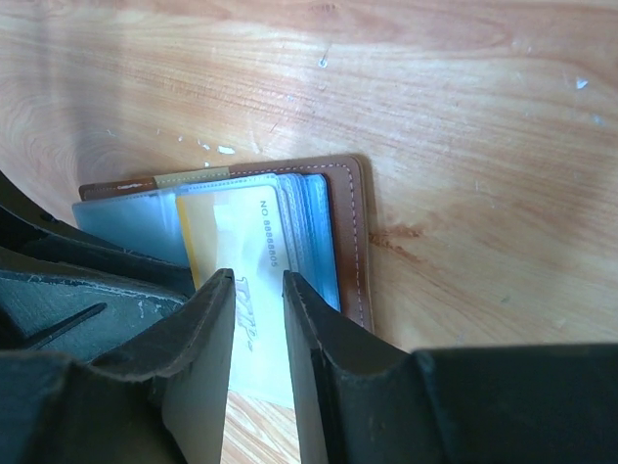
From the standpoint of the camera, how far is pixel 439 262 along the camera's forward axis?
13.4 centimetres

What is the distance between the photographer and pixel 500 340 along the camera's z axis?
131 mm

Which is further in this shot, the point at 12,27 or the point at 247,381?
the point at 12,27

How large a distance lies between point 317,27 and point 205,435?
11.7 cm

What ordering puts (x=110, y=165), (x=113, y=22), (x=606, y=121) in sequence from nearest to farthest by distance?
(x=606, y=121) < (x=113, y=22) < (x=110, y=165)

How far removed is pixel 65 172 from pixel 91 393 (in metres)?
0.24

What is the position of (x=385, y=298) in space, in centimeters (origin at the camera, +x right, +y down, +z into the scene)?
(2.6, 2.3, 14.7)

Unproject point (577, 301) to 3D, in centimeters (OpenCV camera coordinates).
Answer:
(7.0, 1.8, 11.7)

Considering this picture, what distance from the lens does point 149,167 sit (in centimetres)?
19.5

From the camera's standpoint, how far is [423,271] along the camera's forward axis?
0.14 m

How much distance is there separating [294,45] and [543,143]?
78 mm

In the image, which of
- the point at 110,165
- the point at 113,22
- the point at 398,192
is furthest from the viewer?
the point at 110,165

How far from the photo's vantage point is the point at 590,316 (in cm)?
11.7

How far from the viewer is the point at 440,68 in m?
0.12

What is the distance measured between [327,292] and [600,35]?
0.10m

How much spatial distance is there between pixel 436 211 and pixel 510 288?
29mm

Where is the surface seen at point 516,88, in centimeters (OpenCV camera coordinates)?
(5.1, -3.6, 11.0)

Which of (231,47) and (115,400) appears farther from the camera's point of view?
(231,47)

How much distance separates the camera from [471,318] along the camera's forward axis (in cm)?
13.3

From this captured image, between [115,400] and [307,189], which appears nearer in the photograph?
[115,400]

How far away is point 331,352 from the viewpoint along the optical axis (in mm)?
76

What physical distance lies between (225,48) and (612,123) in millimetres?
119

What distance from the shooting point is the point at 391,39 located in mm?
121
